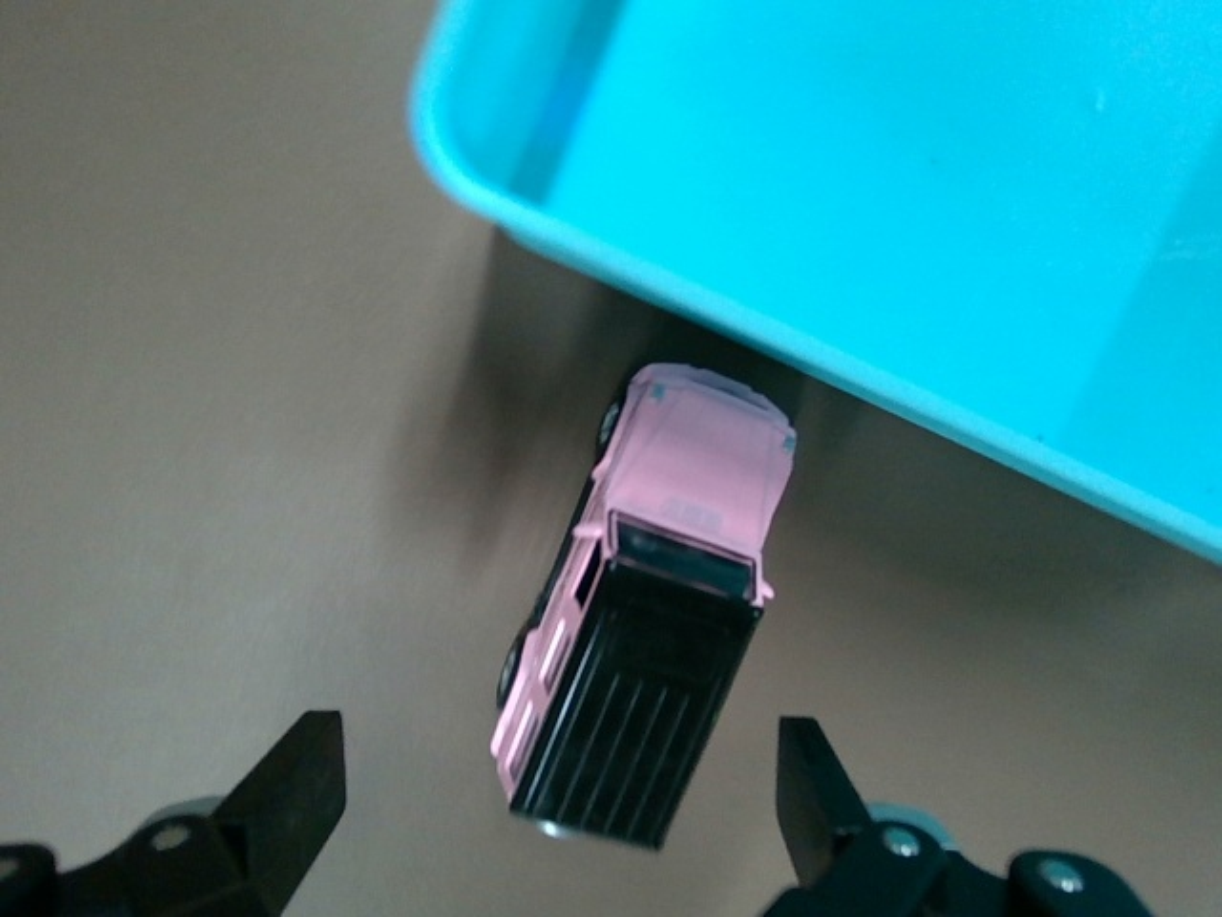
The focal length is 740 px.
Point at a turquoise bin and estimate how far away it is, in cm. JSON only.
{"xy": [944, 205], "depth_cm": 22.8}
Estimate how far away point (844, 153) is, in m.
0.22
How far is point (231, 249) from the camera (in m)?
0.20
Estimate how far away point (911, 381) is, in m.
0.24
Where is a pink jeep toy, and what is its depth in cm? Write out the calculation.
Position in the image: (621, 663)
Opposite edges: (555, 832), (737, 384)
Apparent size = sqrt((737 - 555)^2 + (832 - 384)^2) = 484 px
Physical size: about 12.6 cm
Depth = focal length * physical size / apparent size = 740 * 12.6 / 484 = 19.3 cm
